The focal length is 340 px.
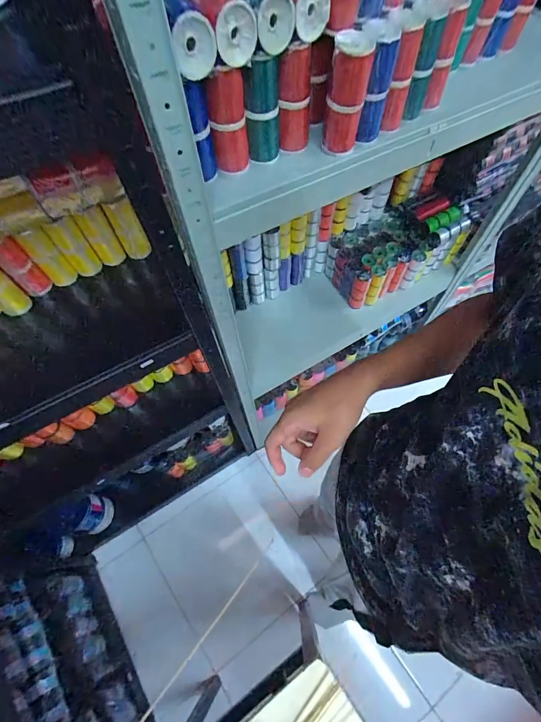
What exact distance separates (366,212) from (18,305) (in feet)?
2.717

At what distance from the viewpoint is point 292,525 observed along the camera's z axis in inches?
49.77

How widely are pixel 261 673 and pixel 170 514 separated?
630 mm

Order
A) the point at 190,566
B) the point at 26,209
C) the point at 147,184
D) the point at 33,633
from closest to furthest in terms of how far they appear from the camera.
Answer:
the point at 147,184 < the point at 26,209 < the point at 33,633 < the point at 190,566

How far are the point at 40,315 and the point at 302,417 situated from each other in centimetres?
52.1

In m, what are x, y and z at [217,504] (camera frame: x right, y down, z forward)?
(-0.205, 0.597, 1.366)

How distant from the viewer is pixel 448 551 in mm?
267

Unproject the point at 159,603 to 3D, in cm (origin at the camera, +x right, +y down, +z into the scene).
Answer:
(-39.6, 88.9, 120.9)

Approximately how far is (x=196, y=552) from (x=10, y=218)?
49.30 inches

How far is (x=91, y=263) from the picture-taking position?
0.634 meters

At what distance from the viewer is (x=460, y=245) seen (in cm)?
101.6

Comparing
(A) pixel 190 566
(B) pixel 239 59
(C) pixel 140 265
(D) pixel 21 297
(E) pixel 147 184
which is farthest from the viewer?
(A) pixel 190 566

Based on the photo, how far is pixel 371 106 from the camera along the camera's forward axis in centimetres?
44.1

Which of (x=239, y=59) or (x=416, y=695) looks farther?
(x=416, y=695)

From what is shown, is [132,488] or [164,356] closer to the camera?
[164,356]

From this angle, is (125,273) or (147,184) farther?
(125,273)

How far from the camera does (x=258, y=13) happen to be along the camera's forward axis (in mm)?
341

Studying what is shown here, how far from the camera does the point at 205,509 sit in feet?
4.433

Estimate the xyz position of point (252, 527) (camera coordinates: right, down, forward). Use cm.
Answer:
(-7.0, 72.4, 141.3)

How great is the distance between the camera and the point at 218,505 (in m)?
1.367

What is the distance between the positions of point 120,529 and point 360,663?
3.126 ft

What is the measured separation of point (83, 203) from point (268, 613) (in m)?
1.383

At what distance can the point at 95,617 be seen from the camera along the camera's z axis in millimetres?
1079
